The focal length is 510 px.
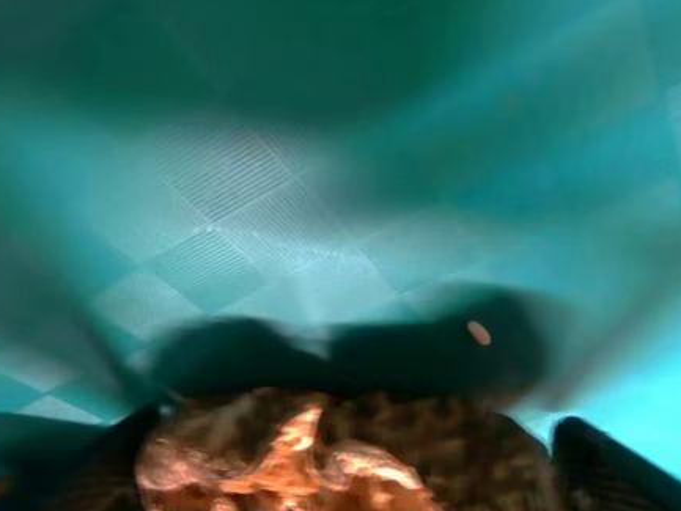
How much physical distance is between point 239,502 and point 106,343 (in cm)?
3.2

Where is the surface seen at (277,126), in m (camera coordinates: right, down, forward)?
(-0.007, -0.014, 0.055)

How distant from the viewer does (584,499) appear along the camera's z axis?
0.262ft

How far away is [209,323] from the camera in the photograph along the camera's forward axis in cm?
7.7

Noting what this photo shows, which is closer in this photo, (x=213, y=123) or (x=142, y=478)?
(x=213, y=123)

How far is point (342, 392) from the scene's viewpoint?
3.57 inches

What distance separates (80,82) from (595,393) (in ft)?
0.313

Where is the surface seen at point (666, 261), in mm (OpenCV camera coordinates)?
(47, 1, 71)

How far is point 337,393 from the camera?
9.0 cm

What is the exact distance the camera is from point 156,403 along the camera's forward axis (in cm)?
9.2

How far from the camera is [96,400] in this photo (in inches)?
3.56

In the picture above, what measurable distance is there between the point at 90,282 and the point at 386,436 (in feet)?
0.155

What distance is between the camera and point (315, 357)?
83 millimetres

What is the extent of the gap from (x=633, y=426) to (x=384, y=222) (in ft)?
0.258

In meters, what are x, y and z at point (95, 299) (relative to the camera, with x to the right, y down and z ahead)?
(-0.034, 0.006, 0.073)

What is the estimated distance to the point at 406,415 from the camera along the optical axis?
82 millimetres

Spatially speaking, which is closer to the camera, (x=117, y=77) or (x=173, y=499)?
(x=117, y=77)

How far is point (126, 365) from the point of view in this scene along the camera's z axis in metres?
0.084

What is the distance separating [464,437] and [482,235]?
31 mm

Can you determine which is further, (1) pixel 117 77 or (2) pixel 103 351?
(2) pixel 103 351

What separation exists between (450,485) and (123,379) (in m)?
0.055
